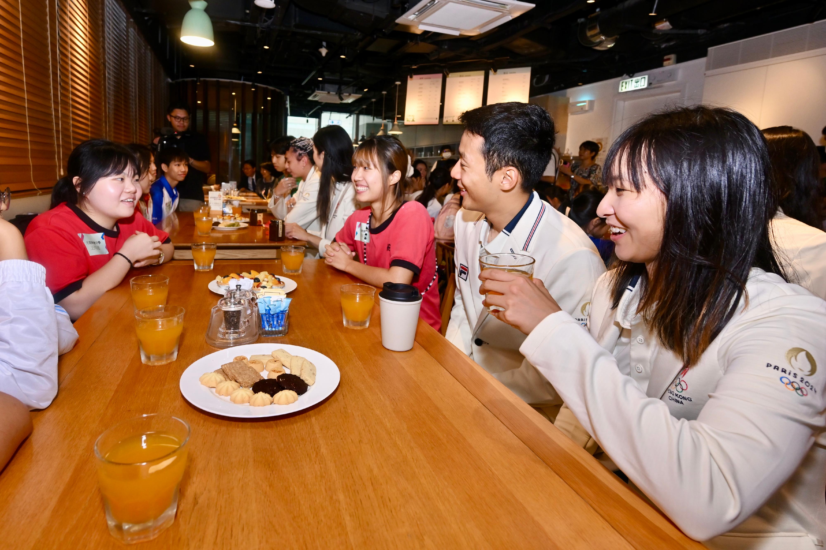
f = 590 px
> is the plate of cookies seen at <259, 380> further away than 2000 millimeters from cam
no
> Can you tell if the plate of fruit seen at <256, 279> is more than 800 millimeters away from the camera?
yes
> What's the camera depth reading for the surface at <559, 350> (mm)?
about 947 millimeters
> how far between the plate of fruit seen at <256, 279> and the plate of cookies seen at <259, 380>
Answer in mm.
about 616 millimeters
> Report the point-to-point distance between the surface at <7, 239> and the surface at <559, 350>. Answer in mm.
about 993 millimeters
